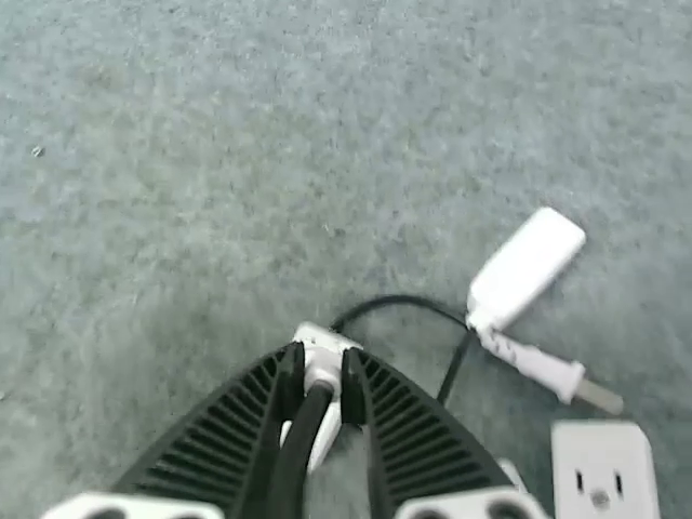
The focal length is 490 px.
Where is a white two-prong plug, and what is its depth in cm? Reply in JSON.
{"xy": [321, 360], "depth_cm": 12.6}
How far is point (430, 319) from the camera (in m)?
0.21
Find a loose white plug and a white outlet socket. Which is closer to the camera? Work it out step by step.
Loose white plug: pixel (527, 269), depth ≈ 19.3 cm
White outlet socket: pixel (606, 470), depth ≈ 17.0 cm
Compare the depths: 17.0 < 19.3
Closer: white outlet socket
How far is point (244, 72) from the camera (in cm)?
27.0
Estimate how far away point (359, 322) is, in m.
0.22
